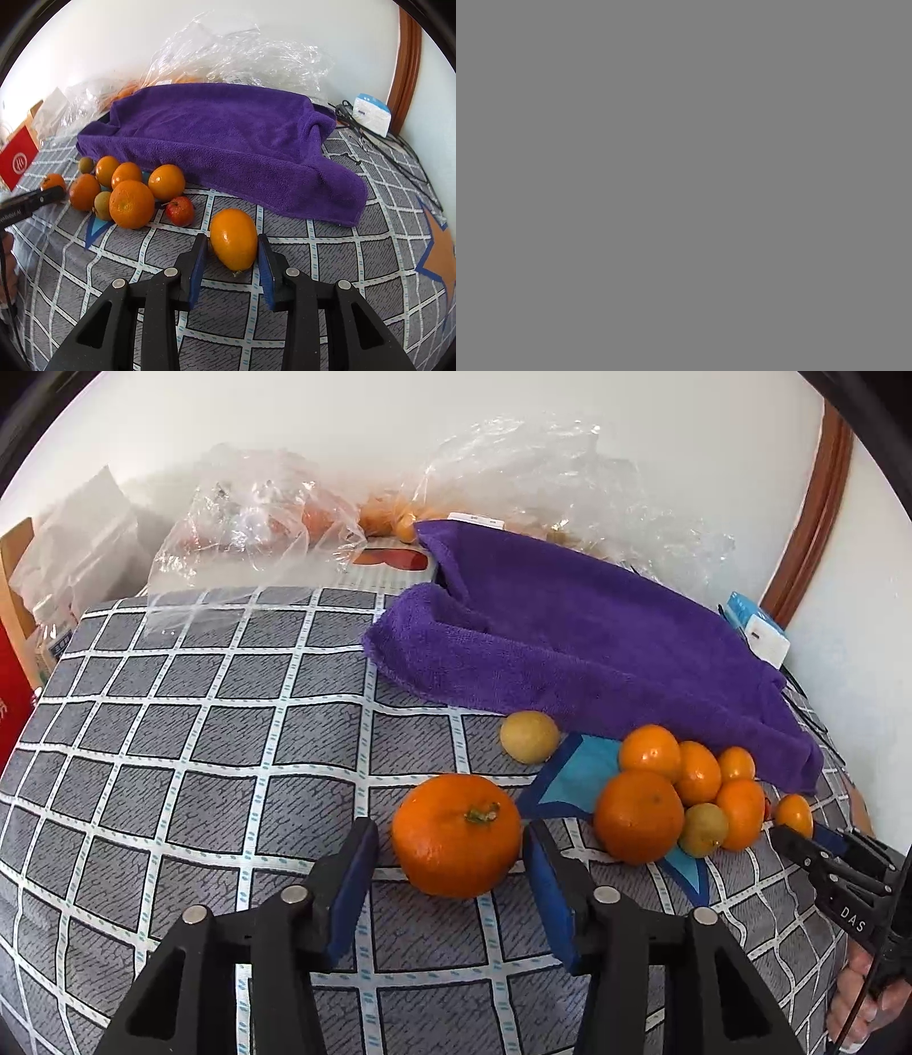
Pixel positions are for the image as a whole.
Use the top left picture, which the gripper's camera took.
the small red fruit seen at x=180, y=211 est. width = 0.022 metres.
